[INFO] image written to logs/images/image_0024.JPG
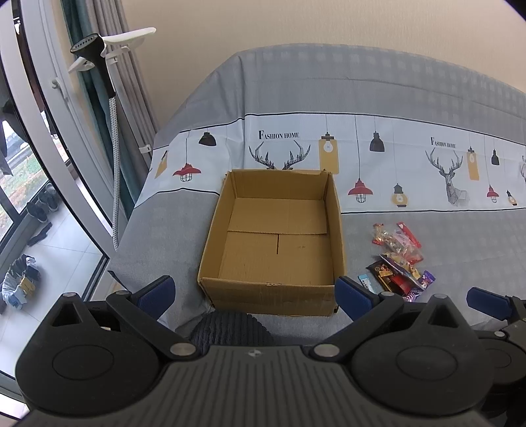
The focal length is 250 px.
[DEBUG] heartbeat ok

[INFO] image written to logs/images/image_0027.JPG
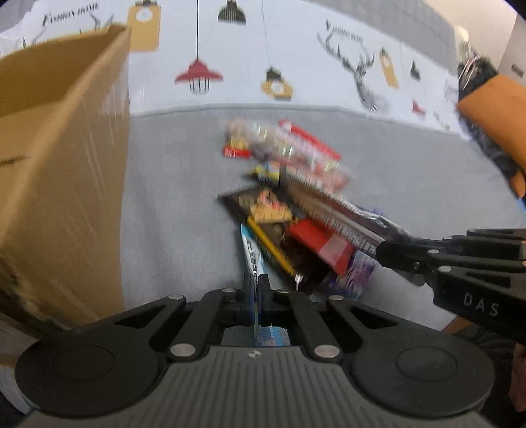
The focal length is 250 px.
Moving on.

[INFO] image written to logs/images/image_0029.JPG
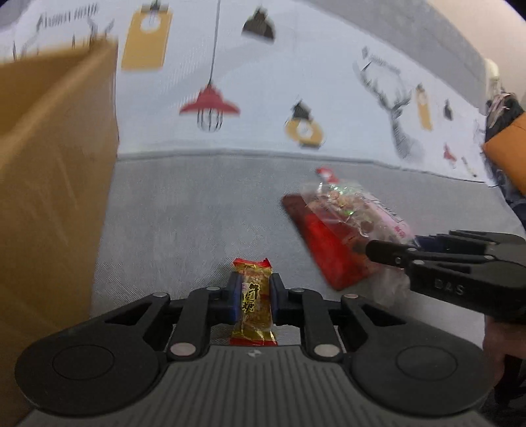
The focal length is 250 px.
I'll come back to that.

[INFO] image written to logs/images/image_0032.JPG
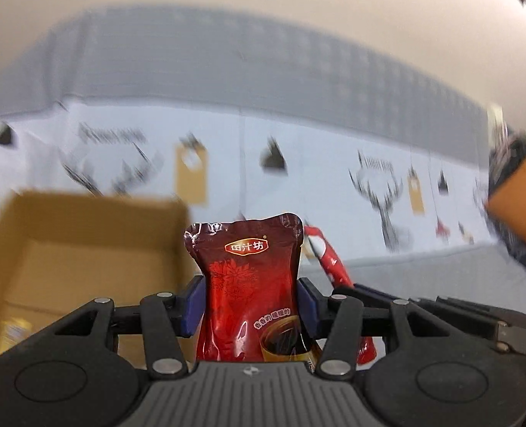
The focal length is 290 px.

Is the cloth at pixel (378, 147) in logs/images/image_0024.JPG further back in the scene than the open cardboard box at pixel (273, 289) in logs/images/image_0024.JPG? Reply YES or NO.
YES
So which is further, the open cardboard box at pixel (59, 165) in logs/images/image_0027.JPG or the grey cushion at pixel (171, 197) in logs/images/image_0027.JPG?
the grey cushion
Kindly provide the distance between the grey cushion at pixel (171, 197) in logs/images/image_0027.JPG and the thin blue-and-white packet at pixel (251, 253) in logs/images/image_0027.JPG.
9.8 cm
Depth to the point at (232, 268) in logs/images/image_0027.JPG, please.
18.8 cm
